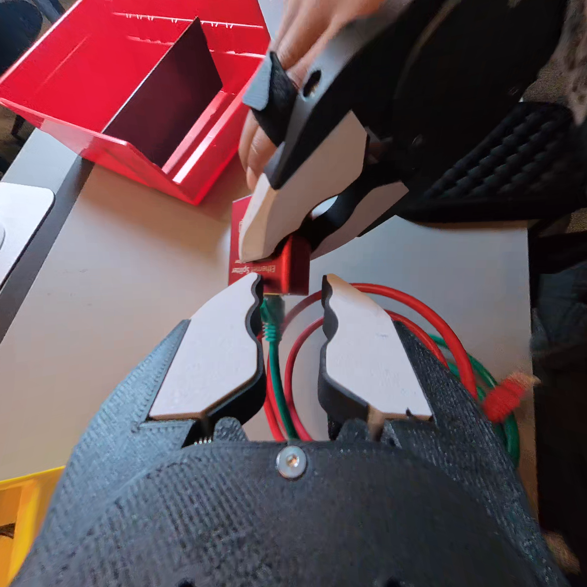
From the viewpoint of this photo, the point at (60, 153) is 41.4 cm away.
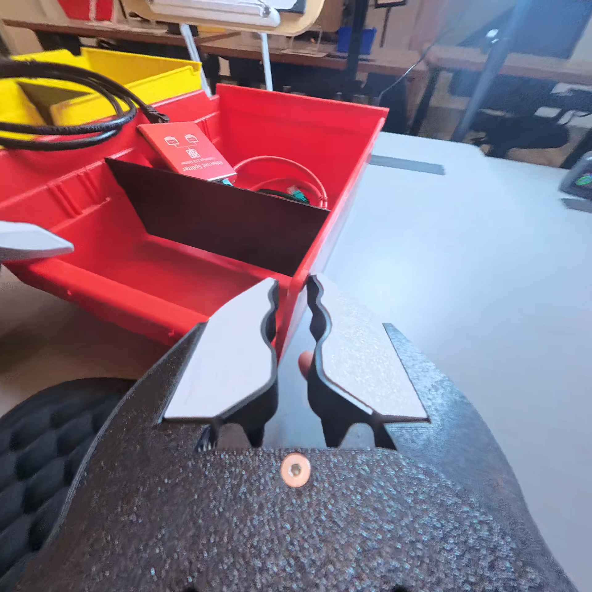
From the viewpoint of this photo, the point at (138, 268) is 22.9 cm away.
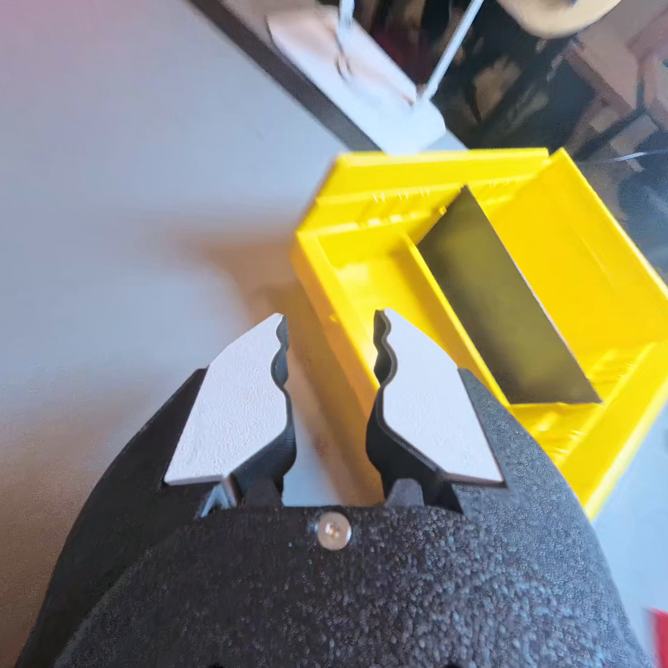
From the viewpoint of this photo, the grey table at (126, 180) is 21.0 cm away.
